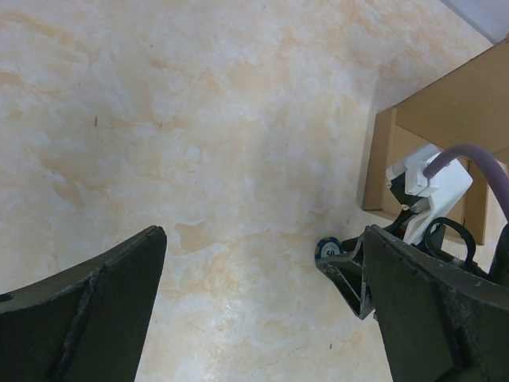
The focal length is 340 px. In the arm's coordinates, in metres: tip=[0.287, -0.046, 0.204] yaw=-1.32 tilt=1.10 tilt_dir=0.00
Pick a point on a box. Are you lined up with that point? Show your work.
Box: pixel (477, 104)
Going straight down, the gripper lands at: (173, 242)
Offset right in the image: about 0.330 m
Offset up in the image: about 0.164 m
Image right, in the arm's axes = (cos(yaw), sin(yaw)) = (cos(-1.32), sin(-1.32)) = (0.248, -0.969)
Image up, in the arm's axes = (-sin(yaw), cos(yaw)) = (0.969, 0.248)
Move = offset right * image right + offset up * image up = 0.330 * (0.248, -0.969) + 0.164 * (0.969, 0.248) = (0.241, -0.279) m
Goal = tip + move = (0.287, -0.046) + (0.241, -0.279) = (0.528, -0.325) m
Length of the move = sqrt(0.241^2 + (-0.279)^2) = 0.369 m
Lined up (within 0.02 m)? 0.369 >= 0.02, so no
